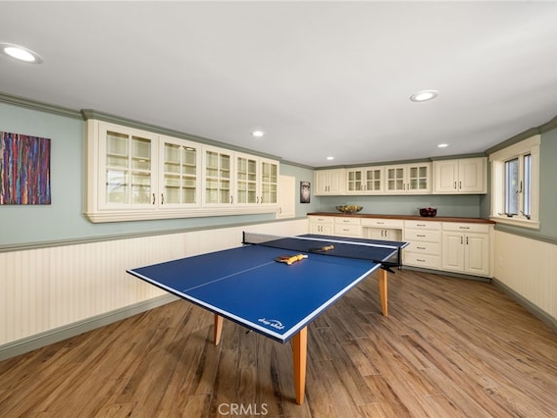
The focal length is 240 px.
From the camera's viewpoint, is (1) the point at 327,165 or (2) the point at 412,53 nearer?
(2) the point at 412,53

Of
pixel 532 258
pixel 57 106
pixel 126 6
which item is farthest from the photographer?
pixel 532 258

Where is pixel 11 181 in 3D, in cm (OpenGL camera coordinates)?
(-226, 24, -207)

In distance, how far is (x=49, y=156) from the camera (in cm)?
227

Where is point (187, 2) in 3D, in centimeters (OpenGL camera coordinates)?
(-40, 91, -107)

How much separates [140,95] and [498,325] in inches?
165

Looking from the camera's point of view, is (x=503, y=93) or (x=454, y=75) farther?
(x=503, y=93)

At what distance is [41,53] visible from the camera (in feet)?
4.78

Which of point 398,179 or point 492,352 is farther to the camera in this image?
point 398,179

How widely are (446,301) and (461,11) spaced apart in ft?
10.9

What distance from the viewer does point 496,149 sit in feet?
12.5

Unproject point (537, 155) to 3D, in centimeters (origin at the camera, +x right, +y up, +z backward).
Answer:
(311, 64, -287)

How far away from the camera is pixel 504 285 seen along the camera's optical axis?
11.5ft

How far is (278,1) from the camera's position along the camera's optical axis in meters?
1.05

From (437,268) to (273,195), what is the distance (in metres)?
3.31

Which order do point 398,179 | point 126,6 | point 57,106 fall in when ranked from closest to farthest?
1. point 126,6
2. point 57,106
3. point 398,179

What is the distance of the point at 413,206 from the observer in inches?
206

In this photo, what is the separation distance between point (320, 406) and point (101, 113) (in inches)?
124

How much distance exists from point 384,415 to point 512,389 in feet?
3.34

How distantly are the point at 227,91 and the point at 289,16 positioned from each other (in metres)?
0.93

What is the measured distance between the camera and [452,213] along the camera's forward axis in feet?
15.9

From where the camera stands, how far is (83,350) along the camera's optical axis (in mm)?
2172

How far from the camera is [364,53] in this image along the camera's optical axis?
4.61ft
